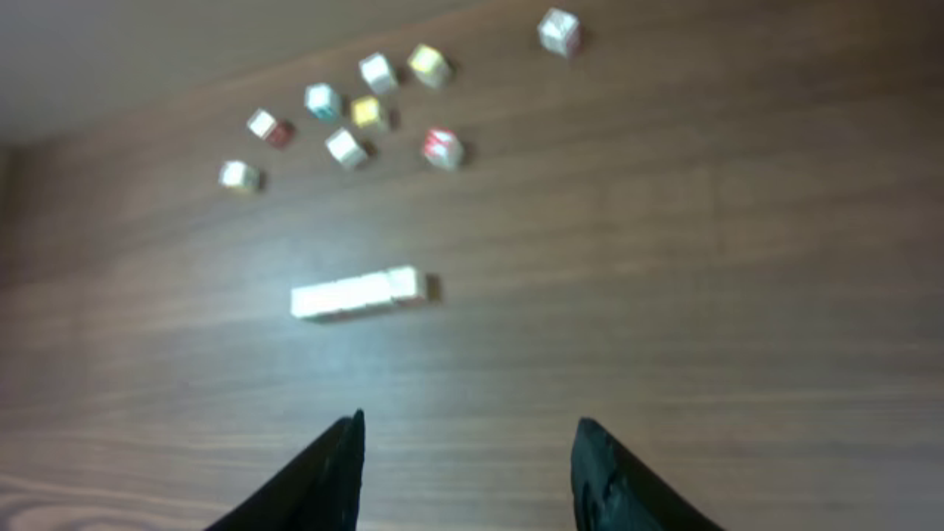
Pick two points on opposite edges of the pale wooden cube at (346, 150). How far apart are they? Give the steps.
Physical span ≈ 4.7 cm
Endpoints: (332, 134), (359, 164)
Span in the image = √((359 − 332)² + (164 − 134)²) = 40 px
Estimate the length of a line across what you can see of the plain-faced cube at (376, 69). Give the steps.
Physical span ≈ 4.7 cm
Endpoints: (370, 56), (388, 91)
Span in the image = √((388 − 370)² + (91 − 56)²) = 39 px
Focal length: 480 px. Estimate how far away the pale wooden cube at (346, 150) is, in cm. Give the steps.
Depth = focal length × physical span / span in the image = 480 × 4.7 / 40 = 56.4 cm
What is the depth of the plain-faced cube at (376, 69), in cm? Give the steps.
Depth = focal length × physical span / span in the image = 480 × 4.7 / 39 = 57.8 cm
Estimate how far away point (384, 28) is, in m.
0.650
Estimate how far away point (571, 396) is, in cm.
44.6
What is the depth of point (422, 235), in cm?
54.2
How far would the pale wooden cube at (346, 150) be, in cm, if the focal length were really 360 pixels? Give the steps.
Depth = focal length × physical span / span in the image = 360 × 4.7 / 40 = 42.3 cm
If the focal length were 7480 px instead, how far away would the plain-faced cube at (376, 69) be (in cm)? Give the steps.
Depth = focal length × physical span / span in the image = 7480 × 4.7 / 39 = 901.4 cm
